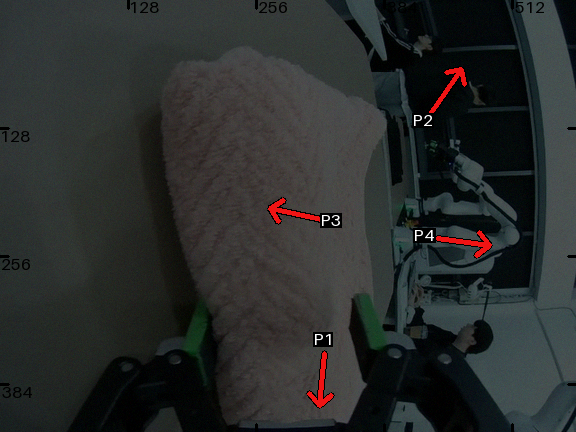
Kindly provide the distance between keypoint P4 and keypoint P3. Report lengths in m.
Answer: 1.8 m
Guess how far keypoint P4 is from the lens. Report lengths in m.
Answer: 1.5 m
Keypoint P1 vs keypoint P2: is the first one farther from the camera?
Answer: No
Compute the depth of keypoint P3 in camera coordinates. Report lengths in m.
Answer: 0.1 m
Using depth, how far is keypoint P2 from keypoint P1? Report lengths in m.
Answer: 4.6 m
